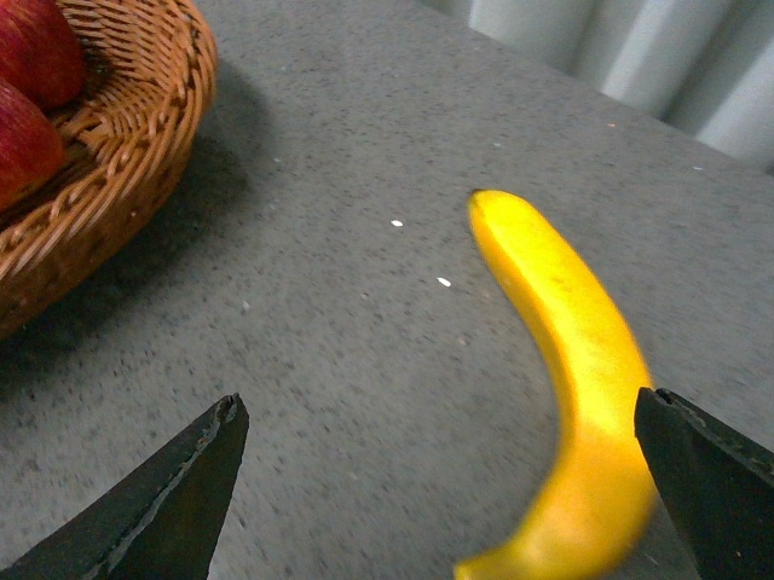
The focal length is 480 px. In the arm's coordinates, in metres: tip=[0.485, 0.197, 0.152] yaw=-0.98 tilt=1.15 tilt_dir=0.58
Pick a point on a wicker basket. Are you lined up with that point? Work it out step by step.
Wicker basket: pixel (87, 228)
Going straight down, the gripper lands at: (395, 515)
Gap right in the image ≈ -0.125 m
Gap up in the image ≈ 0.090 m
Image right, in the arm's axes = (cos(yaw), sin(yaw)) = (cos(-0.98), sin(-0.98)) = (0.557, -0.830)
Image up, in the arm's axes = (-sin(yaw), cos(yaw)) = (0.830, 0.557)
Move = gap right · image right + gap up · image up = -0.125 · (0.557, -0.830) + 0.090 · (0.830, 0.557) = (0.005, 0.154) m
New position = tip + move = (0.485, 0.197) + (0.005, 0.154) = (0.490, 0.351) m
Length of the move = √(0.005² + 0.154²) = 0.154 m
Lined up (within 0.02 m)? 0.154 ≥ 0.02, so no
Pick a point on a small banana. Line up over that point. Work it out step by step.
Small banana: pixel (587, 518)
Going straight down, the gripper lands at: (395, 515)
Gap right in the image ≈ 0.066 m
Gap up in the image ≈ -0.006 m
Image right, in the arm's axes = (cos(yaw), sin(yaw)) = (cos(-0.98), sin(-0.98)) = (0.557, -0.830)
Image up, in the arm's axes = (-sin(yaw), cos(yaw)) = (0.830, 0.557)
Move = gap right · image right + gap up · image up = 0.066 · (0.557, -0.830) + (-0.006) · (0.830, 0.557) = (0.032, -0.058) m
New position = tip + move = (0.485, 0.197) + (0.032, -0.058) = (0.517, 0.139) m
Length of the move = √(0.032² + (-0.058)²) = 0.066 m
Lined up already (within 0.02 m)? 0.066 ≥ 0.02, so no
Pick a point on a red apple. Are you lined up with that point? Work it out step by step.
Red apple: pixel (41, 54)
Going straight down, the gripper lands at: (395, 515)
Gap right in the image ≈ -0.196 m
Gap up in the image ≈ 0.214 m
Image right, in the arm's axes = (cos(yaw), sin(yaw)) = (cos(-0.98), sin(-0.98)) = (0.557, -0.830)
Image up, in the arm's axes = (-sin(yaw), cos(yaw)) = (0.830, 0.557)
Move = gap right · image right + gap up · image up = -0.196 · (0.557, -0.830) + 0.214 · (0.830, 0.557) = (0.068, 0.282) m
New position = tip + move = (0.485, 0.197) + (0.068, 0.282) = (0.553, 0.479) m
Length of the move = √(0.068² + 0.282²) = 0.290 m
Lined up (within 0.02 m)? 0.290 ≥ 0.02, so no
